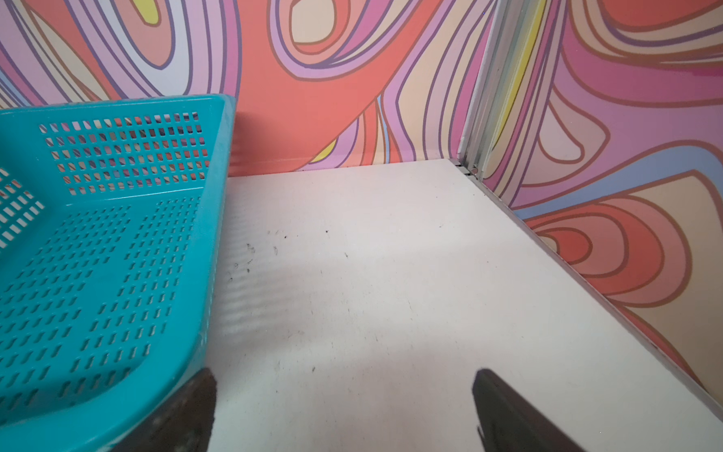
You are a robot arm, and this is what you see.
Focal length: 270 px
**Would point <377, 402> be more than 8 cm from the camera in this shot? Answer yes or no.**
Yes

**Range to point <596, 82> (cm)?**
29.7 cm

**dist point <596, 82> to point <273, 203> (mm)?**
373 mm

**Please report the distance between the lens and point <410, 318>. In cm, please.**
22.8 cm

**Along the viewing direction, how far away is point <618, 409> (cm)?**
18.5 cm

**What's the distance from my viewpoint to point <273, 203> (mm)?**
345 mm

